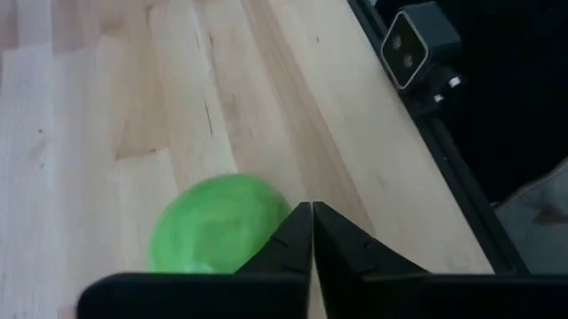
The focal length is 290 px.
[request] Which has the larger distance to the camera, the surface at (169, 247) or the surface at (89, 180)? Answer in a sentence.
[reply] Of the surface at (169, 247) and the surface at (89, 180), the camera is farther from the surface at (89, 180).
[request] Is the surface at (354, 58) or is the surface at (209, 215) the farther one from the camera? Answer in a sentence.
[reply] Between the surface at (209, 215) and the surface at (354, 58), the one that lies farther from the camera is the surface at (354, 58).
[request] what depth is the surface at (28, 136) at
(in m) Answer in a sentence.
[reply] Measured from the camera, the surface at (28, 136) is 0.228 m away.
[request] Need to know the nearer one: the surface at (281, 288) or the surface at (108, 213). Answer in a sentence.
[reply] Depth-wise, of the surface at (281, 288) and the surface at (108, 213), the nearer is the surface at (281, 288).
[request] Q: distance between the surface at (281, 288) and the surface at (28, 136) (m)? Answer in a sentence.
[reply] The distance separating the surface at (281, 288) and the surface at (28, 136) is roughly 0.285 m.
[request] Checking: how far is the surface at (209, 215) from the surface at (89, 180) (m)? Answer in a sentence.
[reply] The segment joining the surface at (209, 215) and the surface at (89, 180) has a length of 0.135 m.
